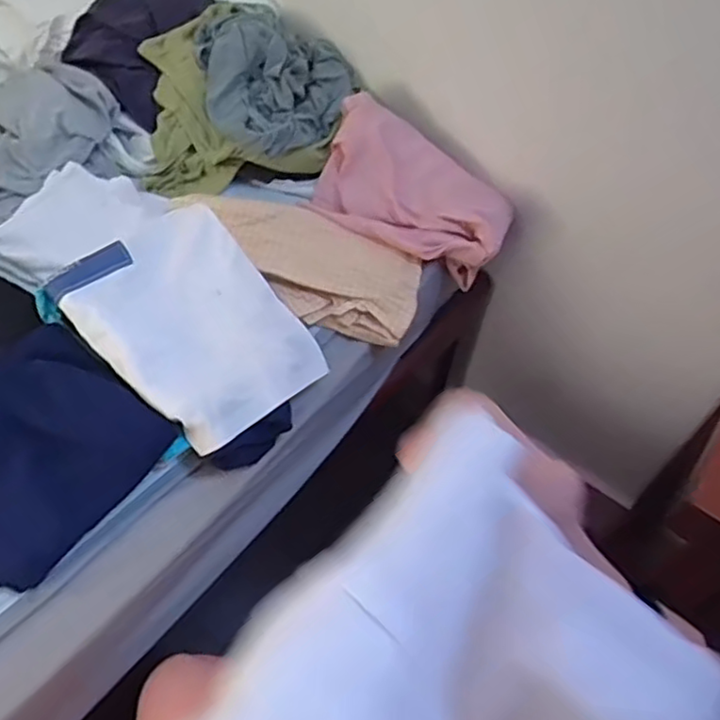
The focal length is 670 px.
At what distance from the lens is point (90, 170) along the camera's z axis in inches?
33.86

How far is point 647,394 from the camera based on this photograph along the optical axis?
1.141m

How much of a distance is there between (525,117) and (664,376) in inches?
20.19

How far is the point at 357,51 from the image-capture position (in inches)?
47.66

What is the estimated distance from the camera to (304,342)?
70.2cm

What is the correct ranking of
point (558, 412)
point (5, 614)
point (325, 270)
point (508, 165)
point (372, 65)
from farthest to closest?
1. point (558, 412)
2. point (372, 65)
3. point (508, 165)
4. point (325, 270)
5. point (5, 614)

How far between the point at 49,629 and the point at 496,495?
0.602 m

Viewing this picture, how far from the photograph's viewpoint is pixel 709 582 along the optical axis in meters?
0.519

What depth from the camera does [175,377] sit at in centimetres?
63.5

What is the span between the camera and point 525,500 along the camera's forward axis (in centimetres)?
19.4

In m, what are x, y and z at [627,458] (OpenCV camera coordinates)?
(0.509, 0.187, 1.281)

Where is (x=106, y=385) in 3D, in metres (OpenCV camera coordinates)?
(-0.234, 0.024, 0.623)

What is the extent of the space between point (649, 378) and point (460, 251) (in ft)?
1.577

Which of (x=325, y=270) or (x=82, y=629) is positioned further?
(x=325, y=270)

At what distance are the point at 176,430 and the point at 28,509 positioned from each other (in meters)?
0.138

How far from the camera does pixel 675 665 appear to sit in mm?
186

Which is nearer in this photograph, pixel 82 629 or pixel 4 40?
pixel 82 629

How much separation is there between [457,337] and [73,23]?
73.1cm

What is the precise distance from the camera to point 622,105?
665 millimetres

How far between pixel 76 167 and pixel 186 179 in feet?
0.440

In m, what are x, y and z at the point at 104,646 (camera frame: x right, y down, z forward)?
(-0.255, 0.286, 0.672)

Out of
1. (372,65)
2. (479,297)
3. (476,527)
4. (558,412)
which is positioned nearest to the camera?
(476,527)

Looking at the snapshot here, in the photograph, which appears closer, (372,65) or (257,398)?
(257,398)
